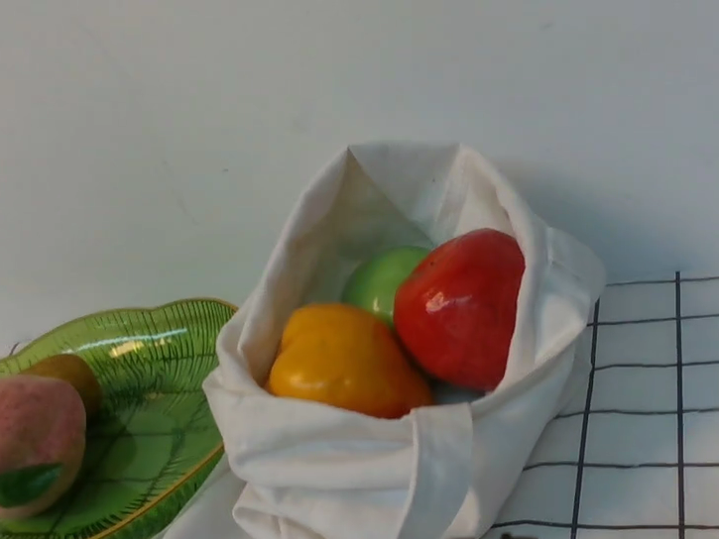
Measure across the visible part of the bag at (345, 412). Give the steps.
Real span ≈ 16.2 cm
Opposite edges: (218, 337), (501, 504)
Span in pixels = √((501 - 218)² + (504 - 337)²) = 329 px
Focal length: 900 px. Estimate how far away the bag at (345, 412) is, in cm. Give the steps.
Distance = focal length · real span / span in pixels = 900 · 16.2 / 329 = 44.3 cm
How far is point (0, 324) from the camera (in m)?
0.68
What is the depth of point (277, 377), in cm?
42.4
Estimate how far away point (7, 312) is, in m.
0.67
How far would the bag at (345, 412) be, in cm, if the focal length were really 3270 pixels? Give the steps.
Distance = focal length · real span / span in pixels = 3270 · 16.2 / 329 = 161.0 cm
